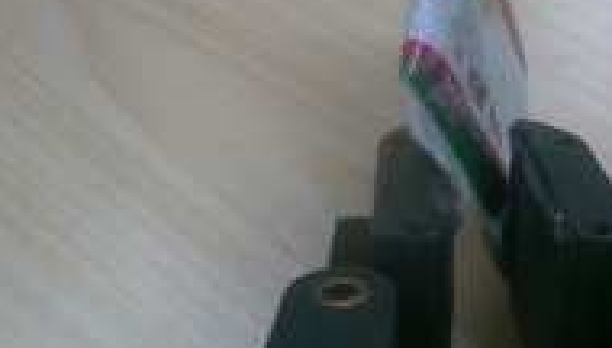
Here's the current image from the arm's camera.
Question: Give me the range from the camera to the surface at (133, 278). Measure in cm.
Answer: 13.3 cm

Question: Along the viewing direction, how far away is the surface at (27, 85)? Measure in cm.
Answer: 15.8 cm

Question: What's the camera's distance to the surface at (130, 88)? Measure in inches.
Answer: 6.3 in

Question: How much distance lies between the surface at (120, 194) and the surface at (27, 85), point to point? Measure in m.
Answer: 0.036 m

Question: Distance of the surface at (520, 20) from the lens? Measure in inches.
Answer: 7.0 in

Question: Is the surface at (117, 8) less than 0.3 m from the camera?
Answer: yes

